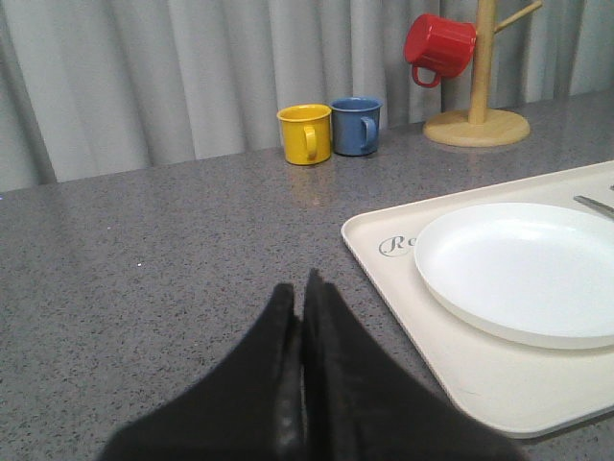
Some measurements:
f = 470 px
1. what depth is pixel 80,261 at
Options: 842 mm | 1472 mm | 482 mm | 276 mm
482 mm
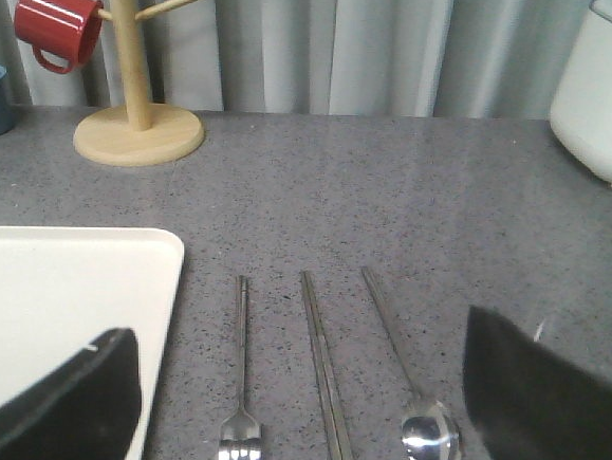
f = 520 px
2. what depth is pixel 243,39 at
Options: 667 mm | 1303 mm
667 mm
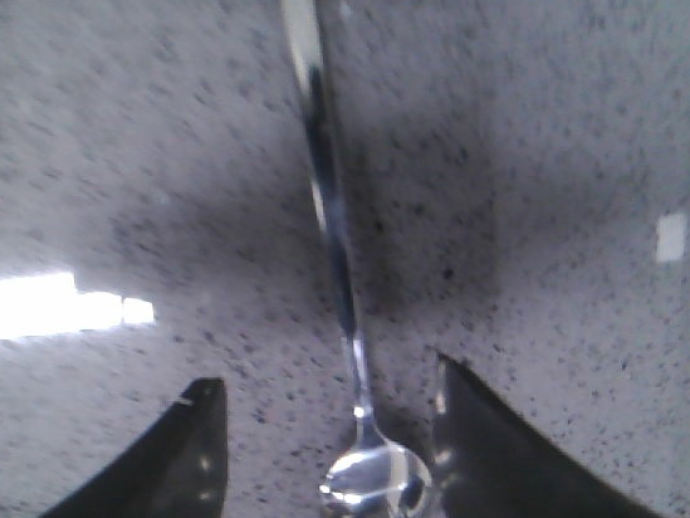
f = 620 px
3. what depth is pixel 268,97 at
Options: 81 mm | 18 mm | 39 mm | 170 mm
170 mm
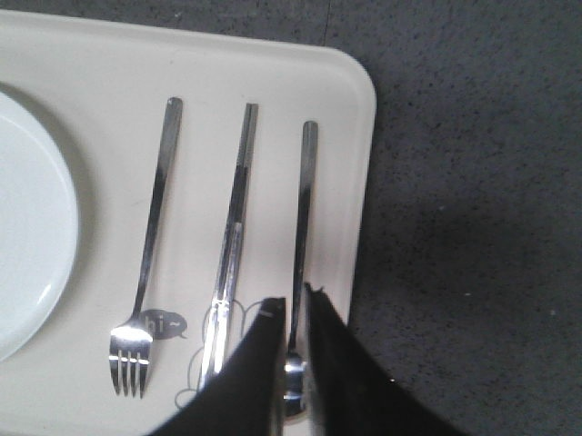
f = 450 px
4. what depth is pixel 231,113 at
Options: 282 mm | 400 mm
282 mm
